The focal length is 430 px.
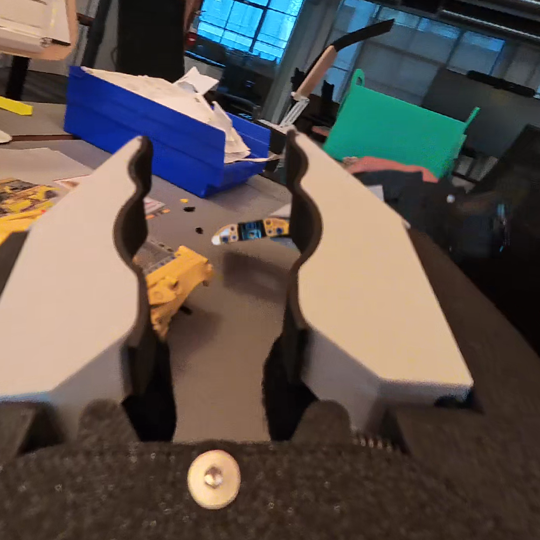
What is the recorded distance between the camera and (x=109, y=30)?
4.246m

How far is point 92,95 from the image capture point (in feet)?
1.917

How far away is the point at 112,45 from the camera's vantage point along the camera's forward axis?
3983 millimetres

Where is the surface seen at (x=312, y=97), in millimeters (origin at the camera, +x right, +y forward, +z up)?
(462, 4522, 1911)

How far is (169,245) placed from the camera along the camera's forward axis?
435 millimetres

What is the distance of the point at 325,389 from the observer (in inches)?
3.08

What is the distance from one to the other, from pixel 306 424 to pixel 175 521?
0.069 feet

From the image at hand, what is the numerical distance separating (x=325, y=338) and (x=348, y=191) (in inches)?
1.72

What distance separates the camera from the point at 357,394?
7.3 cm

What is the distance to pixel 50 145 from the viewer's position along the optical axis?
0.549m

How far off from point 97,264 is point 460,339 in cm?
6.5

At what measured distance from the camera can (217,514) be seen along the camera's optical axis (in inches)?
2.11

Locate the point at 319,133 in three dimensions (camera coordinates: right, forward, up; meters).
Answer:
(0.322, 2.815, 0.931)

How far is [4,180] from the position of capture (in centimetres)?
39.8

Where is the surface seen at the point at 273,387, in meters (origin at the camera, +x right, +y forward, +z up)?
(0.000, 0.313, -0.072)
